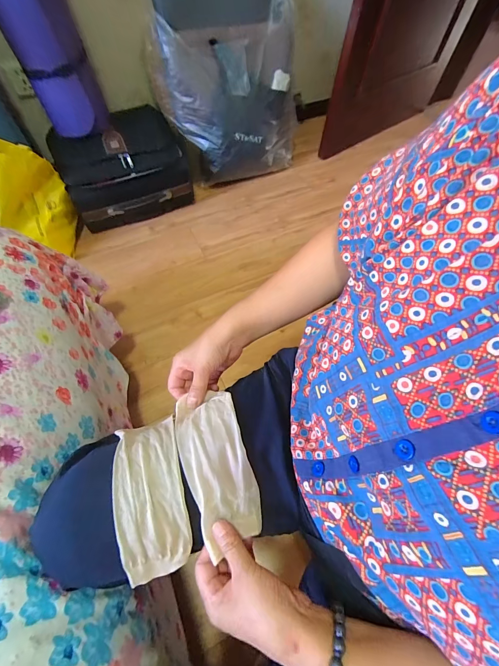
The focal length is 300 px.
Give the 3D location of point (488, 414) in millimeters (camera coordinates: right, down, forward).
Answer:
(138, 48, 174)

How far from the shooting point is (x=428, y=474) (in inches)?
7.48

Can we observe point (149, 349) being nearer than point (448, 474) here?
No

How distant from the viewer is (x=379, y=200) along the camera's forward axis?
296 mm

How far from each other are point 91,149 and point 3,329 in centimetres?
85.6

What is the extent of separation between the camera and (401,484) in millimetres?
202

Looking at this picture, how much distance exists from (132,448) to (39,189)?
3.426ft

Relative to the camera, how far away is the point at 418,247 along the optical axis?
0.214 m

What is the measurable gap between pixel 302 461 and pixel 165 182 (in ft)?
3.657

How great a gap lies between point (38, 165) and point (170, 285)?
537 mm

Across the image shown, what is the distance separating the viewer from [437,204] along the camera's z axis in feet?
0.663

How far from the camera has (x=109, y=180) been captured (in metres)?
1.046

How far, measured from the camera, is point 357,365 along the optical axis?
240mm

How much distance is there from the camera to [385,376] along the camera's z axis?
219 millimetres

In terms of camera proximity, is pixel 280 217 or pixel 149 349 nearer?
pixel 149 349

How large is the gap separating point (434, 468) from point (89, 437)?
47.4 cm

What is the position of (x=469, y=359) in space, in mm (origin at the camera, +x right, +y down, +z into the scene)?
(134, 16, 183)

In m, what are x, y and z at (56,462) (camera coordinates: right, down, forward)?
(-0.258, 0.173, 0.399)

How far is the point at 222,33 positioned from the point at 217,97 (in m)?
0.169

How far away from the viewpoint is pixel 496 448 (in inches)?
6.70

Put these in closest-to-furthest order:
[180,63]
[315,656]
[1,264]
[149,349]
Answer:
[315,656] < [1,264] < [149,349] < [180,63]

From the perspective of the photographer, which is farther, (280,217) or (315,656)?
(280,217)

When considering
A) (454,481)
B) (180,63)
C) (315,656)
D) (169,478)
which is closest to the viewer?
(454,481)
